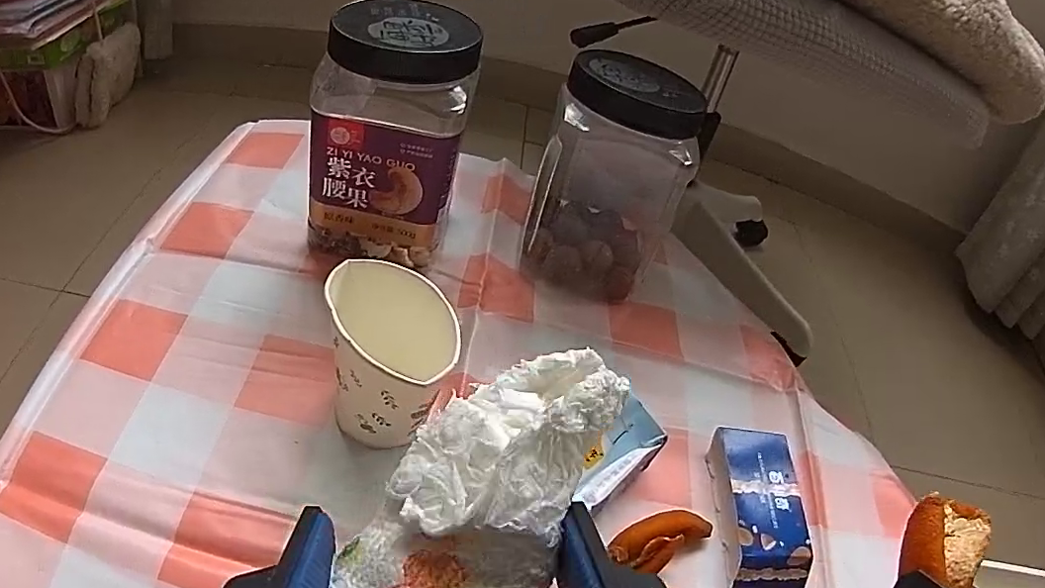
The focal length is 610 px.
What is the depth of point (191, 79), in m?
1.125
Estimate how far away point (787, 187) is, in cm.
122.1
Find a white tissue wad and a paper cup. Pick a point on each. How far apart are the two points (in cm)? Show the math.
White tissue wad: pixel (454, 550), depth ≈ 10.9 cm
Paper cup: pixel (399, 341), depth ≈ 31.6 cm
Gap across the image ≈ 5.6 cm
Depth gap = 31.6 - 10.9 = 20.7 cm
Straight-line distance = √(gap across the image² + depth gap²) = √(5.6² + 20.7²) = 21.4 cm
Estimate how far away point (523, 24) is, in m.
1.087
